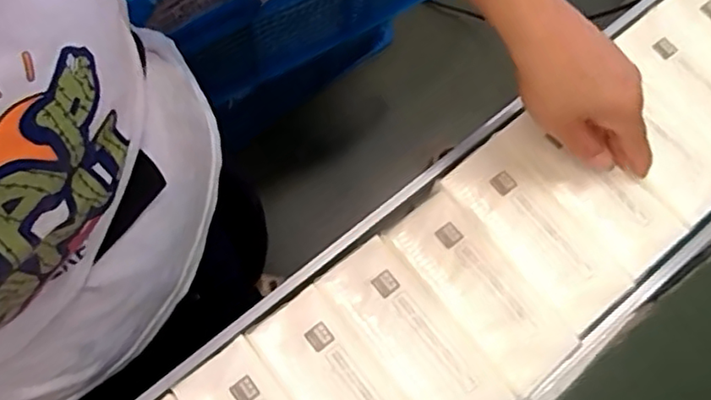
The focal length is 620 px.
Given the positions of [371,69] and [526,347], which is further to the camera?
[371,69]

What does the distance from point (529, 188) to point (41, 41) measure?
344 millimetres

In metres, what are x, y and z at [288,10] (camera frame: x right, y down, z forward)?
(-0.098, -0.279, 0.894)

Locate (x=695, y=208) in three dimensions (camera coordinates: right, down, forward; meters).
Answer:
(0.248, 0.006, 0.471)

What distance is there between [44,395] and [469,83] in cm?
142.4

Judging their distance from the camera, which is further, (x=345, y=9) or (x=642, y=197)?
(x=345, y=9)

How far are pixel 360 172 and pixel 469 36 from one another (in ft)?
1.547

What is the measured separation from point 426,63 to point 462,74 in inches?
4.07

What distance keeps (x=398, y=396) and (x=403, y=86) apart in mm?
1366

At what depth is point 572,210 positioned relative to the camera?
0.457m

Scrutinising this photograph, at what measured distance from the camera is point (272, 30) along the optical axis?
91.4cm

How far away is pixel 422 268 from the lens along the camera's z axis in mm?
430

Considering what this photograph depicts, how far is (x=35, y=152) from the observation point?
0.761ft

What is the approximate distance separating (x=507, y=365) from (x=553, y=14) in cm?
22.4

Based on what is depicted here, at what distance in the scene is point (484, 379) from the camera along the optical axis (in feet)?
1.341

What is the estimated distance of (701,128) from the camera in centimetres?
49.3

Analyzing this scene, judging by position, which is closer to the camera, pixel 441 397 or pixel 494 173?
pixel 441 397

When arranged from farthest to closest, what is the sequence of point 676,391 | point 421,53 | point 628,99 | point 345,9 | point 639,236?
point 421,53
point 676,391
point 345,9
point 639,236
point 628,99

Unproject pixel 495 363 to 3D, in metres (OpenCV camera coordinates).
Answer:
(0.091, 0.106, 0.413)

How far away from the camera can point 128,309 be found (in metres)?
0.404

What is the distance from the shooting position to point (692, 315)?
1527mm

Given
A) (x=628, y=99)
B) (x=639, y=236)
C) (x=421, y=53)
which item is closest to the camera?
(x=628, y=99)

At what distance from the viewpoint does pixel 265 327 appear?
0.409 m
